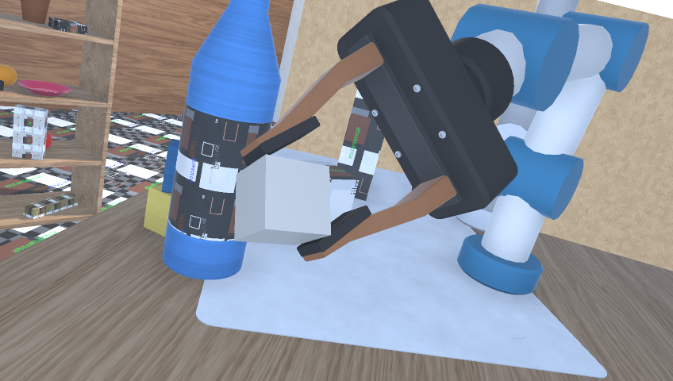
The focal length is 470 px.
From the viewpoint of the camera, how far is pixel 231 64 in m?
0.369

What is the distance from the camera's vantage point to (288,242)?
0.259 meters

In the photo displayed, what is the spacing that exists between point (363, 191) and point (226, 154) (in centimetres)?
39.2

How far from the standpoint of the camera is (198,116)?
1.259 feet

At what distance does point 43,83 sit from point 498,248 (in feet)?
5.364

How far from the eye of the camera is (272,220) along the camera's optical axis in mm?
223

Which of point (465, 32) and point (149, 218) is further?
point (149, 218)

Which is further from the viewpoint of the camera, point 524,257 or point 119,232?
point 524,257

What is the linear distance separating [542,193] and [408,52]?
30.9 cm

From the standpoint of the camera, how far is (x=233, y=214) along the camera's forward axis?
1.360 ft

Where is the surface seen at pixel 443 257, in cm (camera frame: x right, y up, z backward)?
(14.1, -8.8, -61.8)

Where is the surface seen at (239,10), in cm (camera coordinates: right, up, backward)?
(-7.8, 14.3, -37.4)

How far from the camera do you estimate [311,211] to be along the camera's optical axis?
0.776ft

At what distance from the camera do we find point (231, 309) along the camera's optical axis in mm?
395

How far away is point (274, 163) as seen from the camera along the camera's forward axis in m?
0.231

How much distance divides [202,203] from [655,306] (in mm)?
623
